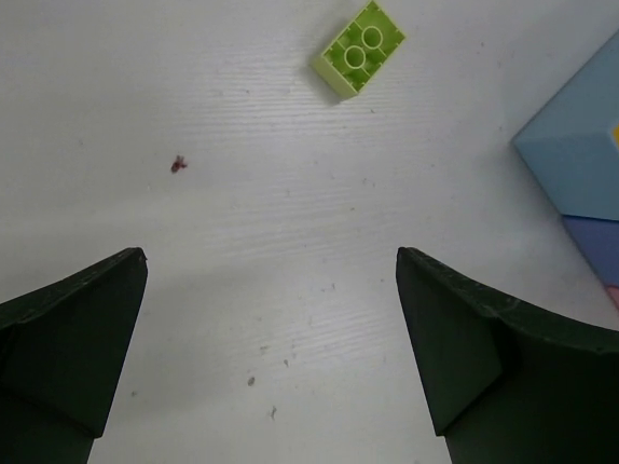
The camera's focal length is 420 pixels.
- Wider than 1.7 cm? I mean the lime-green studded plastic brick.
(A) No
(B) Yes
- B
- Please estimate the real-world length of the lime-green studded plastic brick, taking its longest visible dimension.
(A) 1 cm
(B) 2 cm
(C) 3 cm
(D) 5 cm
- D
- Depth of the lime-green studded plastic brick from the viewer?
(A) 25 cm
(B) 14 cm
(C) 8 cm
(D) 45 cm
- A
